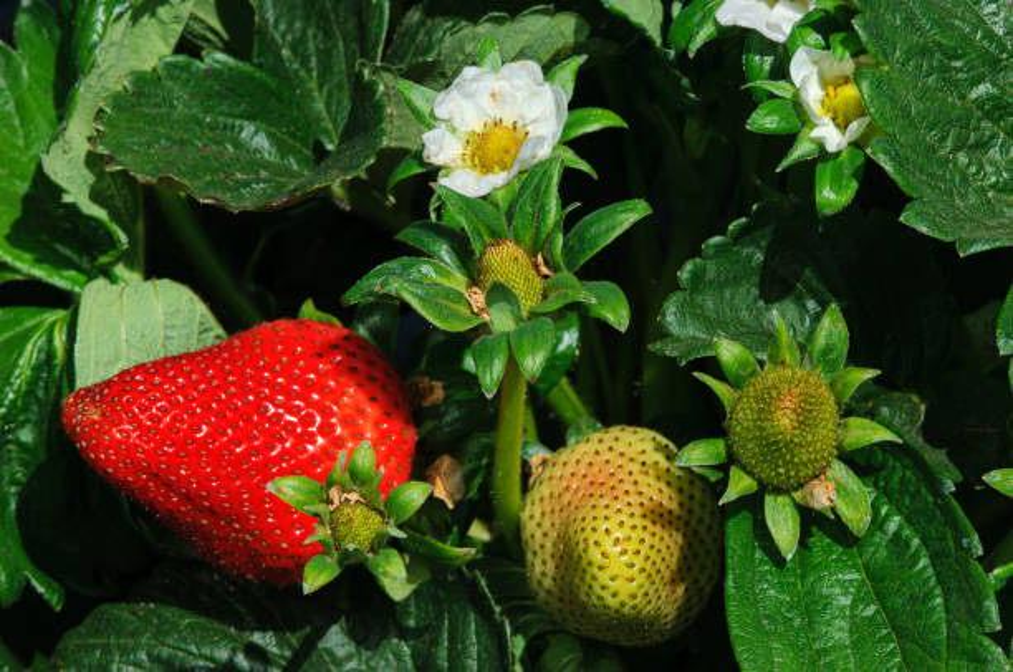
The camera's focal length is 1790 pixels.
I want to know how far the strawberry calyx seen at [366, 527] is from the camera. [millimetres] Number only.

261

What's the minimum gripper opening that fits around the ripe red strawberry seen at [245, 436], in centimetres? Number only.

3.9

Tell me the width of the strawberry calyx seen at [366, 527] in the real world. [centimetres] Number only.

2.1

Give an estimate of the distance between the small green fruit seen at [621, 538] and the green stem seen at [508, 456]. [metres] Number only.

0.021

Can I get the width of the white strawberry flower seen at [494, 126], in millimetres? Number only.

23

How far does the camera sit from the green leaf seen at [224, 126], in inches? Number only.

12.2

